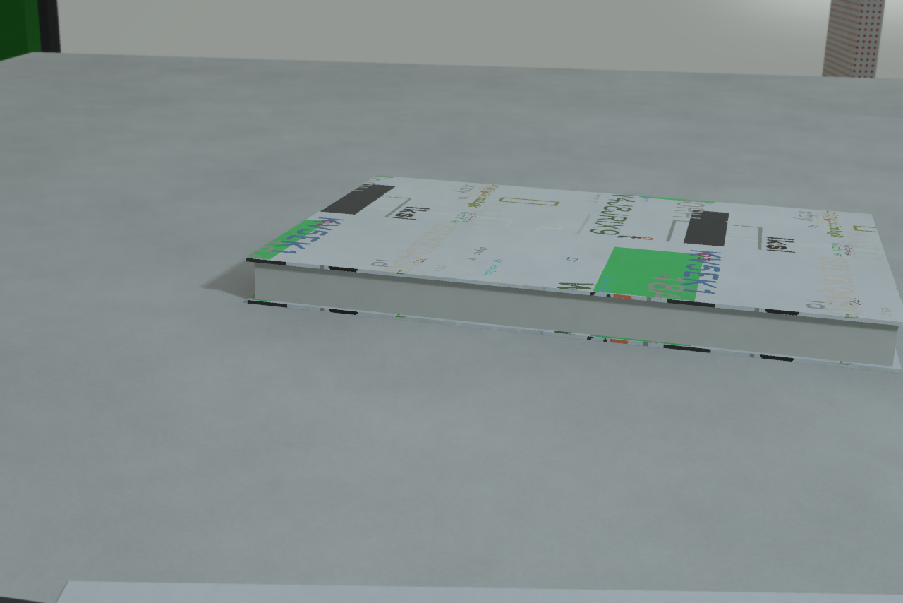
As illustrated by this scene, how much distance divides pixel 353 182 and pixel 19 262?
0.155 meters

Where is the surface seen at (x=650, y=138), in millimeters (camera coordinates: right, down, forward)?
(100, -82, 597)

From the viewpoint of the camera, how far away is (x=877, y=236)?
36.4 cm

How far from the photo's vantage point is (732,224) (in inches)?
14.75

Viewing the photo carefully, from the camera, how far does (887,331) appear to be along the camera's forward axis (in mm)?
289

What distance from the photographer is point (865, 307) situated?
0.296 m

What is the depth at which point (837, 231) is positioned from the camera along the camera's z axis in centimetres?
36.8

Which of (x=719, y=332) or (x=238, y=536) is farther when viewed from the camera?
(x=719, y=332)

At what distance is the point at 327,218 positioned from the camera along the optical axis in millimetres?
369

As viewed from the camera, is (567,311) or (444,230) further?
(444,230)

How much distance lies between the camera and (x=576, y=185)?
486mm

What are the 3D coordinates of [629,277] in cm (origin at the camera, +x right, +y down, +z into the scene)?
(4.7, -0.6, 31.5)

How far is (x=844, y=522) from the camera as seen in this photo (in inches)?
8.51

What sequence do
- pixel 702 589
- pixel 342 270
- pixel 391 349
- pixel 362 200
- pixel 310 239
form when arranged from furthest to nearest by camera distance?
1. pixel 362 200
2. pixel 310 239
3. pixel 342 270
4. pixel 391 349
5. pixel 702 589

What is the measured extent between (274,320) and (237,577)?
129 mm

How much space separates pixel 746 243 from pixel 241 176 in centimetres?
22.1

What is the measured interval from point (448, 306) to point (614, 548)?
0.397 feet
